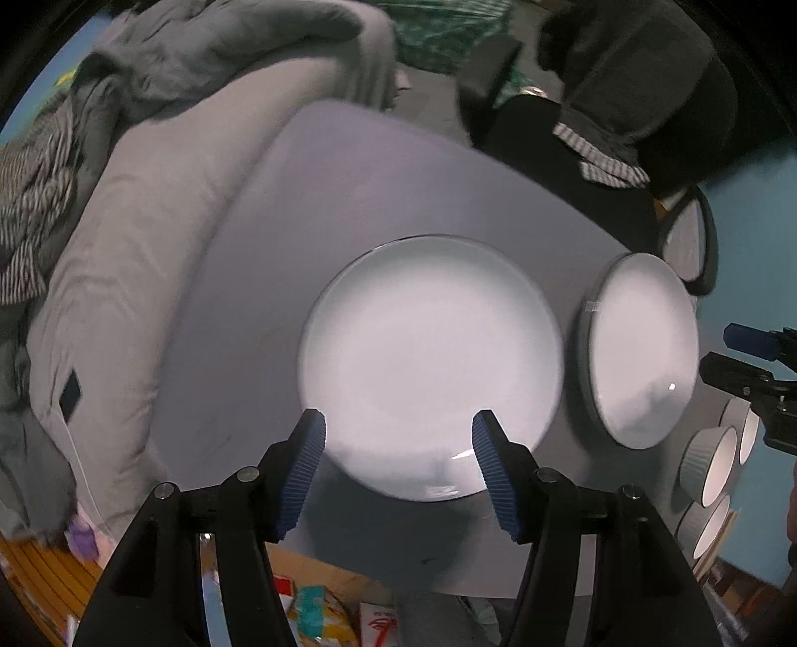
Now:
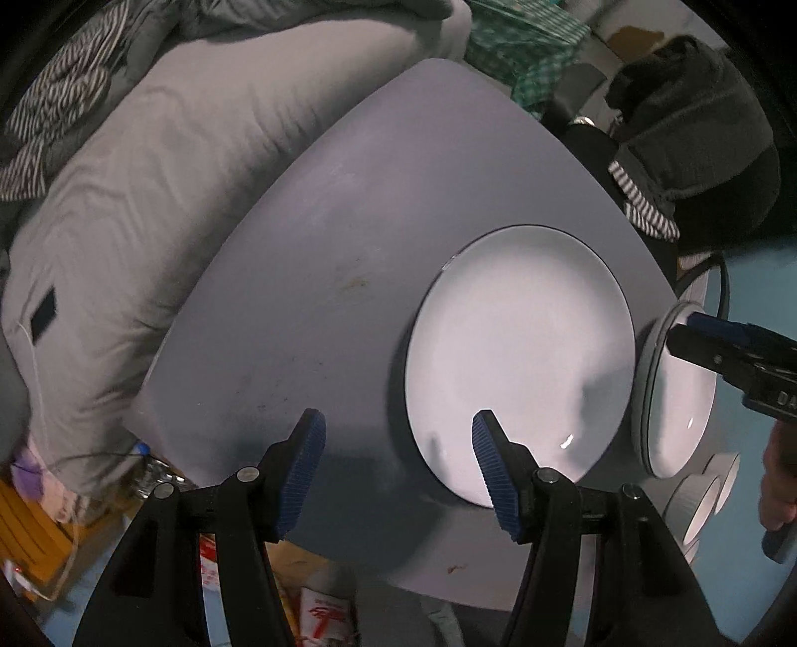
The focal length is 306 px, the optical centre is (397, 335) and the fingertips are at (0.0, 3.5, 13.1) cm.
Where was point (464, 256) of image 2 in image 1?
[342, 282]
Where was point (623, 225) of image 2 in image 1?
[545, 199]
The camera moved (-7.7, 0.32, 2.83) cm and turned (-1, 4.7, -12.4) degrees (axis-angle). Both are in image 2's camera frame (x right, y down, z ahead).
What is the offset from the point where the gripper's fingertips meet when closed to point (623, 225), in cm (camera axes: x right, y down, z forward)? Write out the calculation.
Match in image 1: (545, 199)
Lens distortion: too large to triangulate
Depth: about 19.0 cm
Right of the camera: about 18.7 cm
Down from the camera: about -9.1 cm
From the fingertips = (right, down, depth) - fingertips = (18.7, -9.1, 19.0) - (0.0, 3.5, 13.1) = (18.7, -12.6, 5.9) cm
Between the fingers? no
